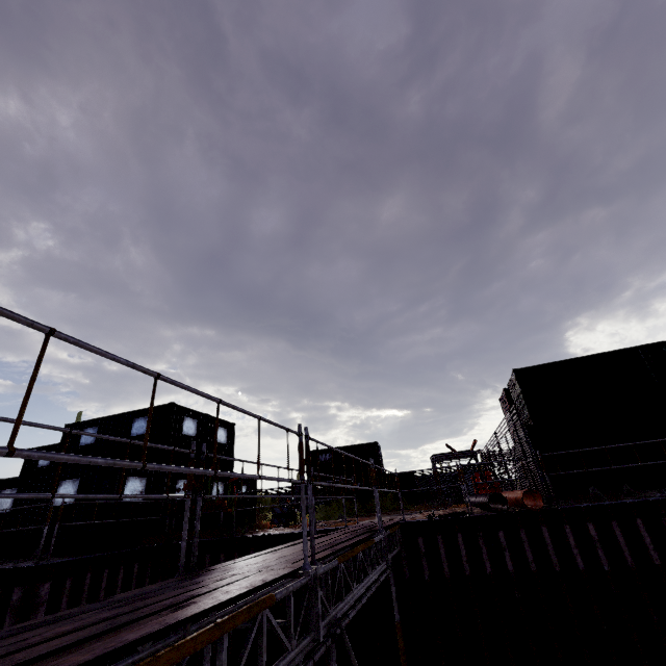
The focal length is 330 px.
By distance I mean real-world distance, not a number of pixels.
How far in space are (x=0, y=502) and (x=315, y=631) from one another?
584 inches

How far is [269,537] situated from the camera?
32.8 ft

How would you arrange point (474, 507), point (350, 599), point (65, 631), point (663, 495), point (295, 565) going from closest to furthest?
point (65, 631) < point (295, 565) < point (350, 599) < point (663, 495) < point (474, 507)

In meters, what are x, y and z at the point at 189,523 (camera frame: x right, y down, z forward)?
(-5.97, 7.96, 13.88)

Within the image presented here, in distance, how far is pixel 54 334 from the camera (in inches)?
57.4

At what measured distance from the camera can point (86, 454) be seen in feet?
48.2

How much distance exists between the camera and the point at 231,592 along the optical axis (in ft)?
7.93

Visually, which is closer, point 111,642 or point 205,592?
point 111,642

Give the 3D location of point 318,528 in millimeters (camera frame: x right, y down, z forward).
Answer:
(-454, 6303, 10758)

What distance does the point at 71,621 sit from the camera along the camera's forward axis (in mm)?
2053

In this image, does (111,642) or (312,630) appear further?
(312,630)

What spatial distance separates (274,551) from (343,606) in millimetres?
1532

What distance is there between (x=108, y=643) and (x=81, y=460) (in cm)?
91

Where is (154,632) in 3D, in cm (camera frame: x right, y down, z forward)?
(-90, 151, 168)

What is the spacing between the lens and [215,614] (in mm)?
3949

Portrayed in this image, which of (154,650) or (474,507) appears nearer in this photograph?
(154,650)

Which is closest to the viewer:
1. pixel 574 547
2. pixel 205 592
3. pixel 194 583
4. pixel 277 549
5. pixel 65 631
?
pixel 65 631

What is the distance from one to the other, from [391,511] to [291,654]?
22.4m

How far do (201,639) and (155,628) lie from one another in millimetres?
261

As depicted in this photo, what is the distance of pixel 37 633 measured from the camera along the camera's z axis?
6.15ft

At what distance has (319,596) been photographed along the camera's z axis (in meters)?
3.24

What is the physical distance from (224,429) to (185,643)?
16972 millimetres

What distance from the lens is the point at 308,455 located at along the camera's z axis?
3.92 metres
